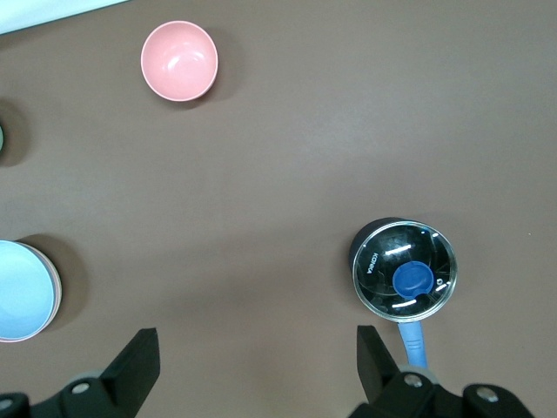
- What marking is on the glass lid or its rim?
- There is small white lettering near the left side of the lid.
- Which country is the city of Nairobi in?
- Nairobi is in Kenya.
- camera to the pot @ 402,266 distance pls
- Approximately 21.2 in
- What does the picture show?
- A top-down view of a grey-brown surface with a pink bowl, a lidded pan with a blue handle, light blue dishware at the left edge, and black gripper fingers at the bottom.
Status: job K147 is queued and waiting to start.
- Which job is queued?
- Job K147
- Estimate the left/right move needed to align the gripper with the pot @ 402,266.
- Right: 8.2 in
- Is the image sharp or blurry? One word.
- Sharp
